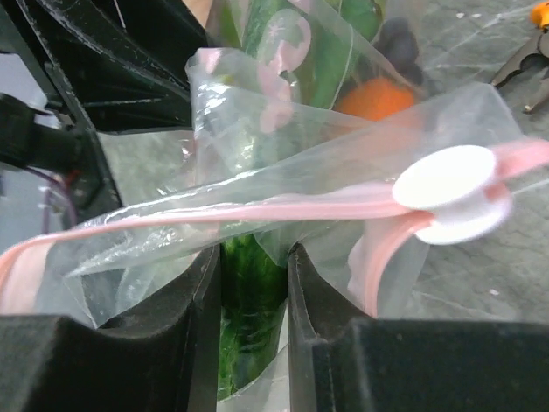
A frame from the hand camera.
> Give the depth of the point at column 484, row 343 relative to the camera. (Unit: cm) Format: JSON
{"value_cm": 3.3}
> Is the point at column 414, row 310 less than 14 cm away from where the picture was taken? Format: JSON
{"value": false}
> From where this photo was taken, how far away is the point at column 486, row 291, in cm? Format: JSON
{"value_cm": 21.3}
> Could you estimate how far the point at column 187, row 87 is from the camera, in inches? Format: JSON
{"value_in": 7.7}
